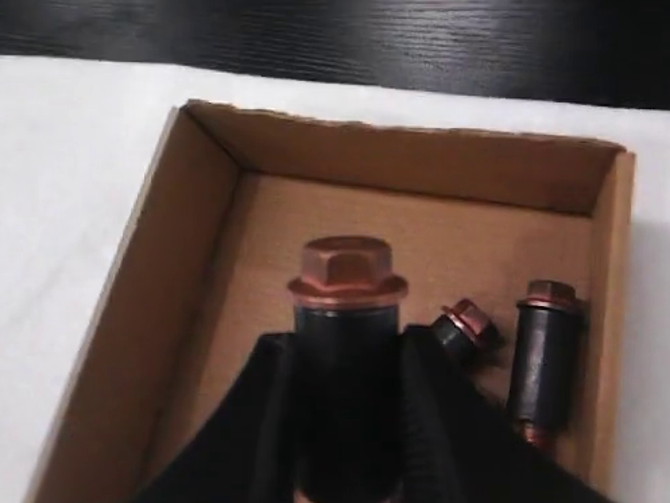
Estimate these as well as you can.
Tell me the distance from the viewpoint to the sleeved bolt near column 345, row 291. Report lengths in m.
0.106 m
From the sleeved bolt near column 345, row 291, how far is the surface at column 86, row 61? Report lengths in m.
0.282 m
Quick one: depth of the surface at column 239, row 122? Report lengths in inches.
9.2 in
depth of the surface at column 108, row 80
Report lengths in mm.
326 mm
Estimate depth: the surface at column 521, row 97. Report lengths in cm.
26.0 cm
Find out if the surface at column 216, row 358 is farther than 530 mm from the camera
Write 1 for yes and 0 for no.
0
